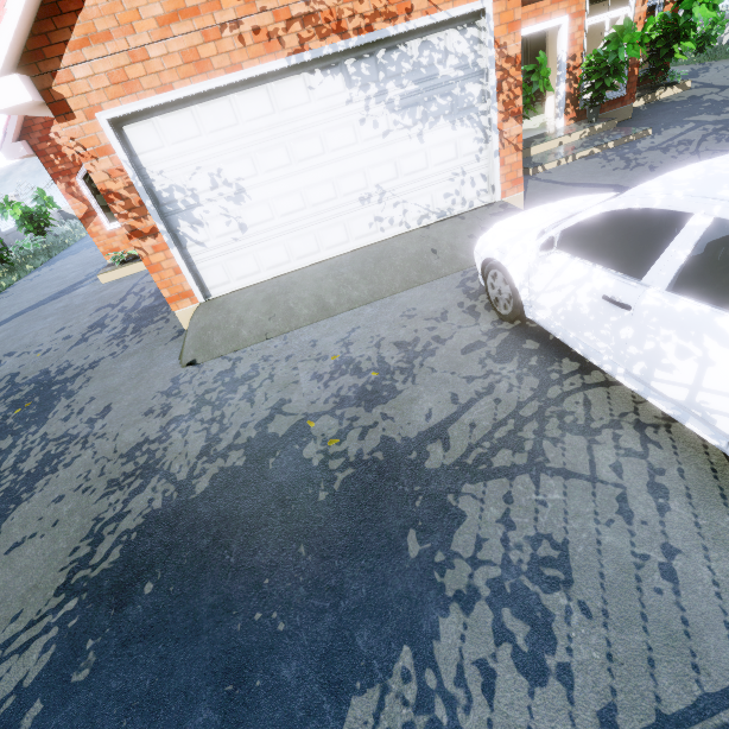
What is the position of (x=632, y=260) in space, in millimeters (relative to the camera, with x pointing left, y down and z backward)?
(-2651, -1032, -3736)

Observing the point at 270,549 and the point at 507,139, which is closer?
the point at 270,549

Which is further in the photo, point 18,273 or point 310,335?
point 18,273

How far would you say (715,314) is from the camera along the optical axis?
1.97m

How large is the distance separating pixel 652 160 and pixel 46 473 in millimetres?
10412

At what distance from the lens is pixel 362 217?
599cm

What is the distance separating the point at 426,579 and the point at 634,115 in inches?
528

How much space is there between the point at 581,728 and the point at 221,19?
6632 mm

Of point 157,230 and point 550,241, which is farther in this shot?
point 157,230

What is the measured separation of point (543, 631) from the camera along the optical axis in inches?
74.9

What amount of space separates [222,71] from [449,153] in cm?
330

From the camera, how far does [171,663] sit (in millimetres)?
2216

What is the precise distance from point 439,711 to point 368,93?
629cm

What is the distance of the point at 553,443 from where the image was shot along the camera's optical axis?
2.73m

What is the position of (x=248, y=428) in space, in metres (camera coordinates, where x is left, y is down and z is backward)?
(1.13, 0.62, -3.73)

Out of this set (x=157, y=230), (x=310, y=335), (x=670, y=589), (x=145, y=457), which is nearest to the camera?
(x=670, y=589)

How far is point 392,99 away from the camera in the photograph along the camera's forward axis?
17.2 ft

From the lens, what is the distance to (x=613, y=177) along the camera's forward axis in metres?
6.81

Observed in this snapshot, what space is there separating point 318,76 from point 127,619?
6.00 m

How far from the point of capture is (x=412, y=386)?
3.61 meters

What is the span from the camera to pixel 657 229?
3236mm

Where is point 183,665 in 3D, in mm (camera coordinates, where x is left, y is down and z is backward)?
(1028, 1707, -2190)

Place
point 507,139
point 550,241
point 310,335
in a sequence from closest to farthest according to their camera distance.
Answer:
point 550,241
point 310,335
point 507,139
